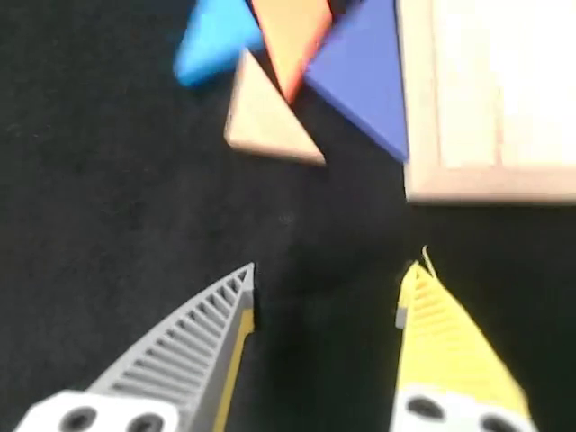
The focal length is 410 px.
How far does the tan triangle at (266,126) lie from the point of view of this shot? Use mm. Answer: approx. 144 mm
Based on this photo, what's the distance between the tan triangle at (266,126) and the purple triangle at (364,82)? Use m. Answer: approx. 0.038 m
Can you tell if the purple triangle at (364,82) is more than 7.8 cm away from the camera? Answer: yes
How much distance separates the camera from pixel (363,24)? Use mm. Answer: approx. 148 mm
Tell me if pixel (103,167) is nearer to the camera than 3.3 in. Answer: no
